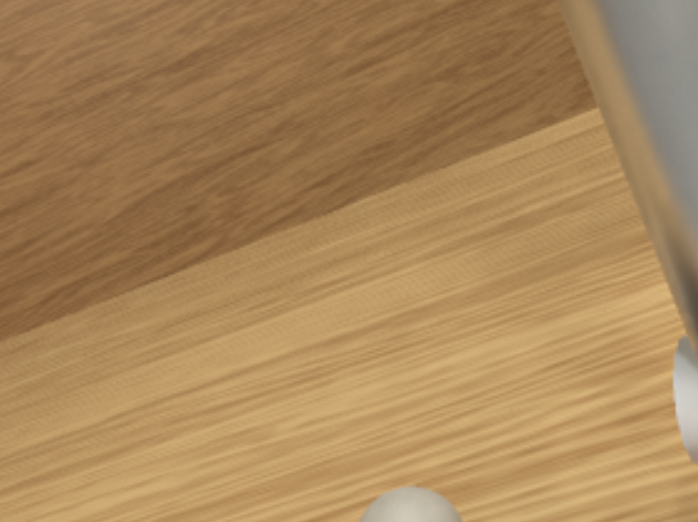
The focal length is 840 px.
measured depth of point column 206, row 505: 70.6 cm
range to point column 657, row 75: 22.4 cm
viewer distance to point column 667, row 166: 23.8 cm
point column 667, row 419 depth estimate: 52.4 cm
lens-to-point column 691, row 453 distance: 30.4 cm
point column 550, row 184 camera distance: 102.7 cm
